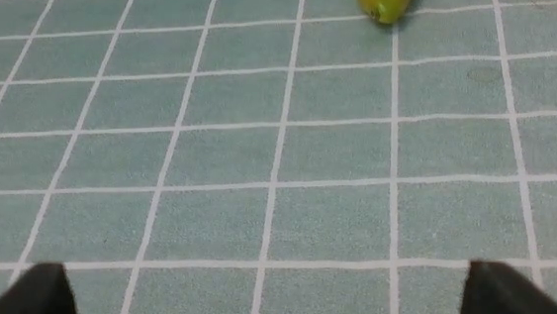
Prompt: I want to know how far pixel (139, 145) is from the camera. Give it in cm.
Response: 38.8 cm.

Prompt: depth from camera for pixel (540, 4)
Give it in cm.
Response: 41.7 cm.

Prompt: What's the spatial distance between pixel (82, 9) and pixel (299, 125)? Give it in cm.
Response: 16.7 cm.

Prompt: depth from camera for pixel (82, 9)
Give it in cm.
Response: 48.1 cm.

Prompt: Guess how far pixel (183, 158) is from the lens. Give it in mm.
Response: 376 mm.

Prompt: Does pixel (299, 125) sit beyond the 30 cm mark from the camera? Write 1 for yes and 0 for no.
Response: 1

